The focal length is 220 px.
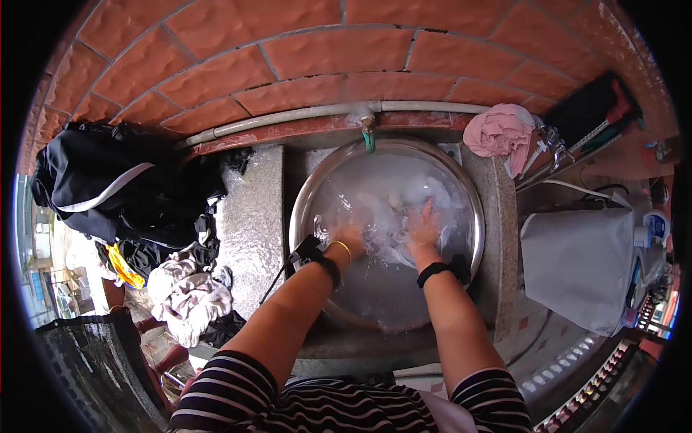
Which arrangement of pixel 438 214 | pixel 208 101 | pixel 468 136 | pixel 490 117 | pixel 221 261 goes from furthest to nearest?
1. pixel 438 214
2. pixel 221 261
3. pixel 468 136
4. pixel 490 117
5. pixel 208 101

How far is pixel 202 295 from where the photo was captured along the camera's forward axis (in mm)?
411

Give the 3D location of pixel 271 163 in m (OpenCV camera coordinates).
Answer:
(-0.197, -0.123, 0.509)

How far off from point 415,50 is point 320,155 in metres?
0.40

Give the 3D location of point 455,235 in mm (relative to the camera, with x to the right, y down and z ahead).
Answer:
(275, 57, 543)

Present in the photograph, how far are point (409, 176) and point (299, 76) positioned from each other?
14.51 inches

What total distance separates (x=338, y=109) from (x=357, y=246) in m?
0.31

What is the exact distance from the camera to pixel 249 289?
0.46 m

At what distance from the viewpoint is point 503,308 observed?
0.40 metres

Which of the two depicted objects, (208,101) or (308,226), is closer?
(208,101)

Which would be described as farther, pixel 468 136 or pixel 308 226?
pixel 308 226

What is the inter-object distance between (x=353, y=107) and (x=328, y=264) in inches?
12.18

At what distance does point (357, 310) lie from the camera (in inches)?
19.85

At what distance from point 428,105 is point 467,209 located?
0.919ft

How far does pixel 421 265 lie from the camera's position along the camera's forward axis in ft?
1.61

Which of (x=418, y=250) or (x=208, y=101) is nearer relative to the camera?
(x=208, y=101)

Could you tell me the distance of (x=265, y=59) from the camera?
23.5 cm

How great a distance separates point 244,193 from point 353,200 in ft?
0.89

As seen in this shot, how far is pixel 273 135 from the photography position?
1.385 feet

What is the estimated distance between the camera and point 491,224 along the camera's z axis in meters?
0.47

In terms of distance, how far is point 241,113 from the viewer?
0.38 meters

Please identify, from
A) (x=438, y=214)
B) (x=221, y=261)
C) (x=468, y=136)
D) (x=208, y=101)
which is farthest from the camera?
(x=438, y=214)

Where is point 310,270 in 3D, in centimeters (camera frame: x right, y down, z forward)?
(-7.3, 9.9, 37.4)
